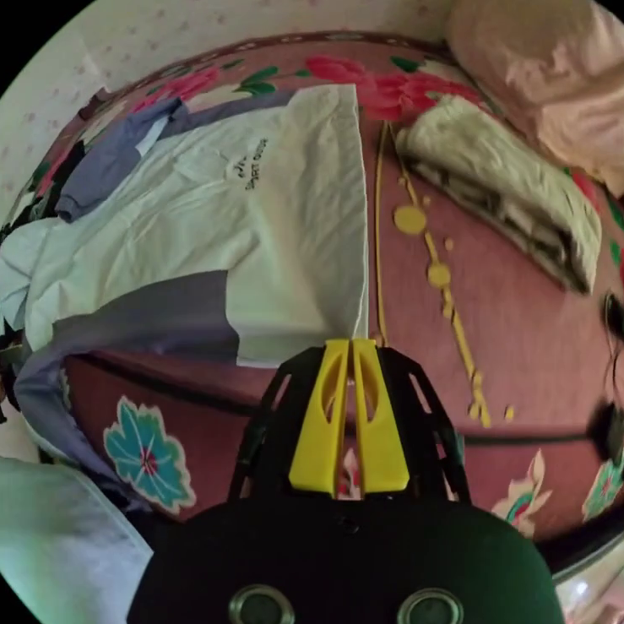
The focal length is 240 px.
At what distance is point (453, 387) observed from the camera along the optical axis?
0.784 feet

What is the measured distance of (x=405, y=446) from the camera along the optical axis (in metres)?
0.061

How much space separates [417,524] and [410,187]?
1.324 ft

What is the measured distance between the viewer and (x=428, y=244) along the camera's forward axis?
0.971 ft

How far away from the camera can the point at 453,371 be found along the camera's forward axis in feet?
0.801

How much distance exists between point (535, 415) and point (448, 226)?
29.9cm

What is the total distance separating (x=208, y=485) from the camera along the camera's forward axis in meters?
0.244

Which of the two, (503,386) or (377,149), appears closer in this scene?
(503,386)

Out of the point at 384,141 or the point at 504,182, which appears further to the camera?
the point at 384,141

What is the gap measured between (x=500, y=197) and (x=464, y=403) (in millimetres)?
289

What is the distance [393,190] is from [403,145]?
8.3cm

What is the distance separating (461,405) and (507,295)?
169 mm

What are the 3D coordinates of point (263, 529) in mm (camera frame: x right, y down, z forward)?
(-13, 48, 39)

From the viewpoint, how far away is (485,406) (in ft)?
0.742

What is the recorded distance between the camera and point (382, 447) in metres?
0.062

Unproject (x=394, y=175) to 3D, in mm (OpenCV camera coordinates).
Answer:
(125, -225, 341)

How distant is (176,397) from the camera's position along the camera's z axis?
0.279 m

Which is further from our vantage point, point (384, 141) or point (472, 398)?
point (384, 141)

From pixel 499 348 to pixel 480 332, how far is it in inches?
1.38

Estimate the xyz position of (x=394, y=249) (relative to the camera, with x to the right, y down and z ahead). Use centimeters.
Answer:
(10.7, -8.5, 29.9)

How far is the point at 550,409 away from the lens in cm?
20.7
